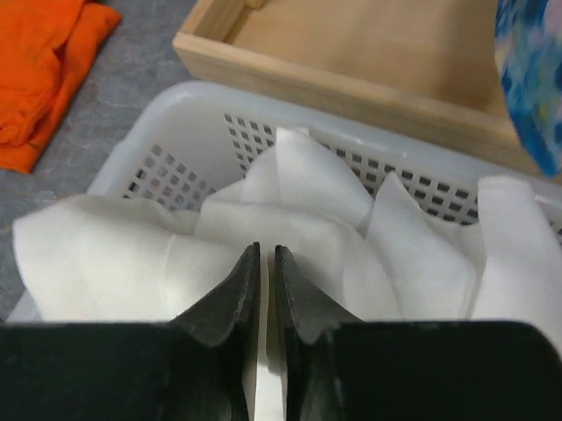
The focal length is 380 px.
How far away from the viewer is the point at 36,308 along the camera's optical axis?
0.764ft

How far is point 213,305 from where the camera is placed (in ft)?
0.294

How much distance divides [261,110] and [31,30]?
395mm

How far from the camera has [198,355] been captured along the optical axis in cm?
4.3

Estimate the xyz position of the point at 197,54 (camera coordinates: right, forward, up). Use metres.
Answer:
(-0.077, 0.343, 0.144)

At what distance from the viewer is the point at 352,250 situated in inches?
7.24

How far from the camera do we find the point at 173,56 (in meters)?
0.415

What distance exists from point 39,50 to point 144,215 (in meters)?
0.367

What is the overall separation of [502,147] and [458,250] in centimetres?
10.7

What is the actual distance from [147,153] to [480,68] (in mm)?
284

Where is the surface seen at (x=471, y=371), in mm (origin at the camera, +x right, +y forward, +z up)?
(16, 32, -14)

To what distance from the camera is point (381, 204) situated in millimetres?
212

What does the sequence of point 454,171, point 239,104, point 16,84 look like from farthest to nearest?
1. point 16,84
2. point 239,104
3. point 454,171

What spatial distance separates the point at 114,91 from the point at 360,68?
27.2 cm

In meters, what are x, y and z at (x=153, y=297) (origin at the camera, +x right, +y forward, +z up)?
(-0.054, 0.161, -0.037)

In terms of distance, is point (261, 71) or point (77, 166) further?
point (77, 166)

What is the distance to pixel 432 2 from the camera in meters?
0.355

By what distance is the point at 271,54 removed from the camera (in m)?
0.378

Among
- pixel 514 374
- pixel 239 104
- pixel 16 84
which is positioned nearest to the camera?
pixel 514 374

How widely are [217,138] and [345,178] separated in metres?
0.117

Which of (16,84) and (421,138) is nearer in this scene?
(421,138)

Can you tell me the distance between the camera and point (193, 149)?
11.45 inches

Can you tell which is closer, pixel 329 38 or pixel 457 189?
pixel 457 189
